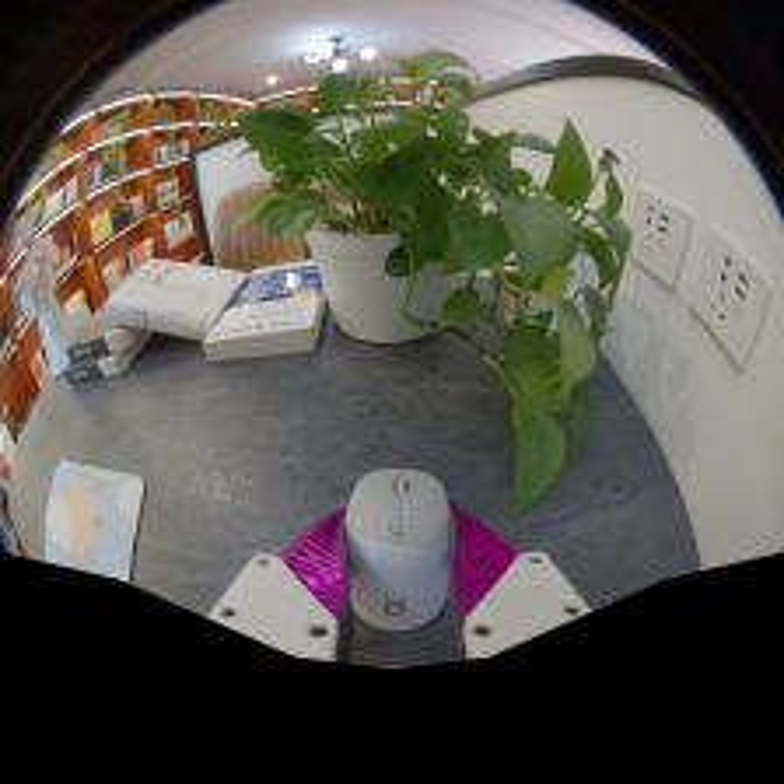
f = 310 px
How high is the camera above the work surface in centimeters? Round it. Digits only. 20
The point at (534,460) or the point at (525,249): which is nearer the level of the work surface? point at (534,460)
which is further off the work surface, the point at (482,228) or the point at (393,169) point at (393,169)
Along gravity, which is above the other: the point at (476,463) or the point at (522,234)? point at (522,234)
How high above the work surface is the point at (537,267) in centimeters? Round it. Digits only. 15
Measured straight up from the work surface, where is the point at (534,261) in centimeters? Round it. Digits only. 16
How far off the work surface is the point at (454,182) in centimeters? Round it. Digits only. 18
